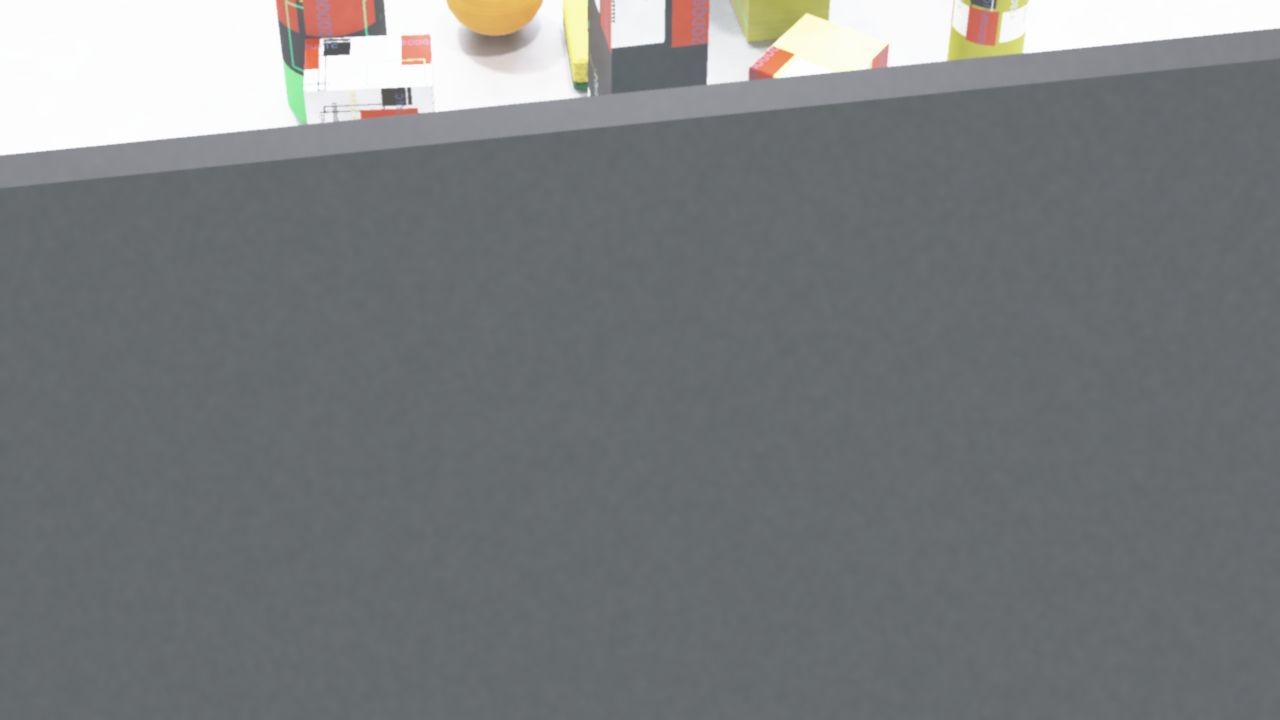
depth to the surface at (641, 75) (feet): 5.2
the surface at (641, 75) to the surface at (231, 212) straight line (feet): 2.5
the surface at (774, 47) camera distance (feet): 5.5
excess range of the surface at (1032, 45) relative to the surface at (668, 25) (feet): 5.2
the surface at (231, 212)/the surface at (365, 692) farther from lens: surface at (365, 692)
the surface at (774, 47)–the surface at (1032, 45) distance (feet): 5.0
